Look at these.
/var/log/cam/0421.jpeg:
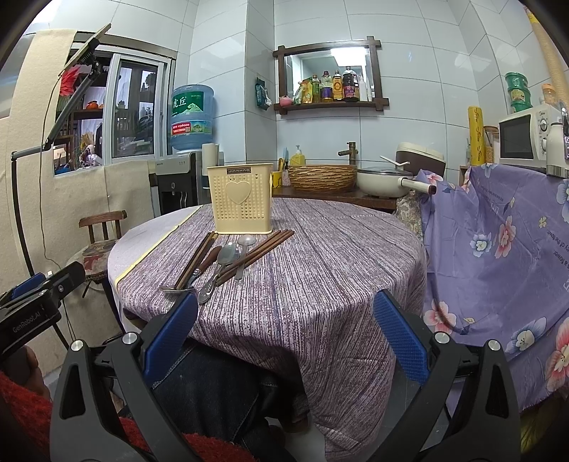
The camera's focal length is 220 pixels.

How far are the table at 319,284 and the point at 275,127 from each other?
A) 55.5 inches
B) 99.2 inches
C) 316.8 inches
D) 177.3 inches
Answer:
A)
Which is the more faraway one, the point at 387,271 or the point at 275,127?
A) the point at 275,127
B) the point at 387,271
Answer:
A)
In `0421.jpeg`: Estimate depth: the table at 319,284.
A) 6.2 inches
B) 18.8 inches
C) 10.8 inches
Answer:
C)
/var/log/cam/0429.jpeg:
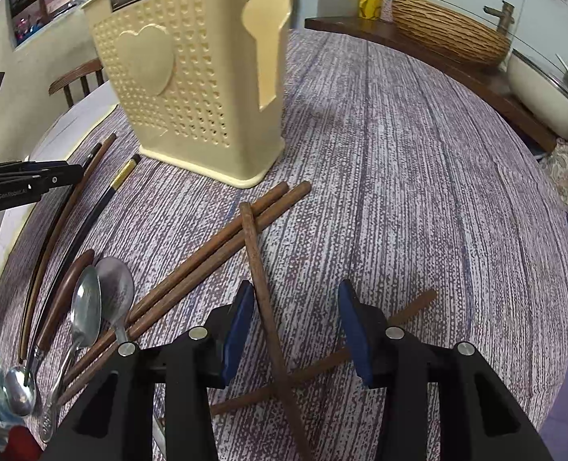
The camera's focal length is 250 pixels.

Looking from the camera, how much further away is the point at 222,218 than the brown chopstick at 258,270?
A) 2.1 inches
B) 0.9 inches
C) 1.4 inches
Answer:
B)
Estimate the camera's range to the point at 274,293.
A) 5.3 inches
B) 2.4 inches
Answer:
A)
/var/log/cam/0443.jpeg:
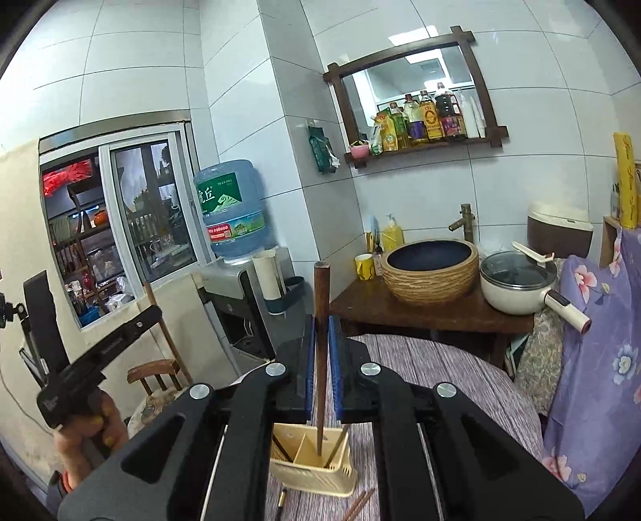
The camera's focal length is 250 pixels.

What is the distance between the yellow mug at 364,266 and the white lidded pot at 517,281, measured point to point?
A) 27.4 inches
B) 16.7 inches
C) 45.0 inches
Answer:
A)
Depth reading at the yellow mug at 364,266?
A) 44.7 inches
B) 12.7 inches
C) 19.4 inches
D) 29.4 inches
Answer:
A)
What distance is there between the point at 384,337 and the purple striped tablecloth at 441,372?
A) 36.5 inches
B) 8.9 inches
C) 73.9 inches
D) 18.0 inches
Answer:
B)
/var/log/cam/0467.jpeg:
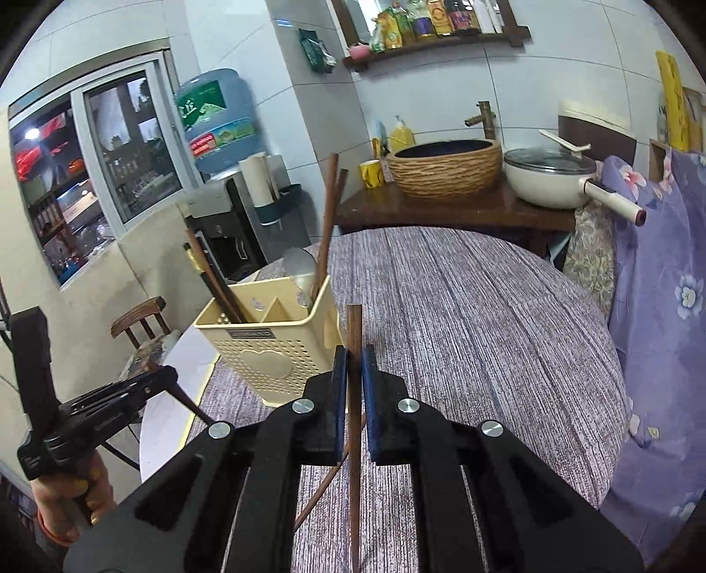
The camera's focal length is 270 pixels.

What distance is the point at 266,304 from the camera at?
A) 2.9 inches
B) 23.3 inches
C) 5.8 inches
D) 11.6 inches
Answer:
D)
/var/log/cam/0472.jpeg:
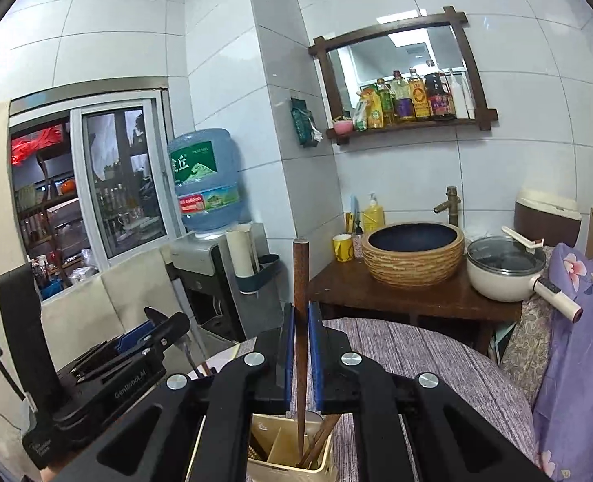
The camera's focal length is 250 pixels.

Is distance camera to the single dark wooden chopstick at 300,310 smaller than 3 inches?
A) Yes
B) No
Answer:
B)
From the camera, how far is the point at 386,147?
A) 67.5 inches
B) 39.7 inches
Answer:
B)
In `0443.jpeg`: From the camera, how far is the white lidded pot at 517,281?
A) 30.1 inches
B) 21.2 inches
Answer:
B)
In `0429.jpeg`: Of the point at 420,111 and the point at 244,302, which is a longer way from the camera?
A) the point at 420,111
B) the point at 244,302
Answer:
A)
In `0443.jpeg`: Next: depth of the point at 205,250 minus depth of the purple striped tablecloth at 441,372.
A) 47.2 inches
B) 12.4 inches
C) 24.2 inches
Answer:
C)
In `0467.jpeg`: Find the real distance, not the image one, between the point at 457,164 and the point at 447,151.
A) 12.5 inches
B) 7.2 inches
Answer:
A)
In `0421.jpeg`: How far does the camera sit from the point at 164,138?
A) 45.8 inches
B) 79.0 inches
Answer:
A)
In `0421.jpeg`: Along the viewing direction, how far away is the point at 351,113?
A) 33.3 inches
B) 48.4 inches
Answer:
B)
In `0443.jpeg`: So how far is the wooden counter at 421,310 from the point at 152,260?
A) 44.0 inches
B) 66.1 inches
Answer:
A)
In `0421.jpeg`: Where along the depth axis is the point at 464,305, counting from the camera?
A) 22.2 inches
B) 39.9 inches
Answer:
A)
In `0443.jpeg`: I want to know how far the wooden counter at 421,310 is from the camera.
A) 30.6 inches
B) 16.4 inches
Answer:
A)
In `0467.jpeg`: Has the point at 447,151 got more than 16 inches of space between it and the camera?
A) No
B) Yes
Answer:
B)
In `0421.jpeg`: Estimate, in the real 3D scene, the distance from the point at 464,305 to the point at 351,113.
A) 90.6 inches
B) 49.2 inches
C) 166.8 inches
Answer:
B)
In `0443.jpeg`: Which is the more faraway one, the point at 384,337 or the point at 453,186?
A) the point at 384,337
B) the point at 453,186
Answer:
B)
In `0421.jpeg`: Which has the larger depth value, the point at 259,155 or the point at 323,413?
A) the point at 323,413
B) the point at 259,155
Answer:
B)
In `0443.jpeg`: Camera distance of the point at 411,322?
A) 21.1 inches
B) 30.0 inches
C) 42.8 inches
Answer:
B)
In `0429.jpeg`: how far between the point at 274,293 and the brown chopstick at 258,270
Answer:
0.6 inches
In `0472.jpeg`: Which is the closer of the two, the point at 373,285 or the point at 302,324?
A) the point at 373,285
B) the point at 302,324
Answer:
B)
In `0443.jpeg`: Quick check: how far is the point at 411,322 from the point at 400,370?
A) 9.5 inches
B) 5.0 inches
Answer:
A)
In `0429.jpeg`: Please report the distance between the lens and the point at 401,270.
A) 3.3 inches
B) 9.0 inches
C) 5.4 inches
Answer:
C)
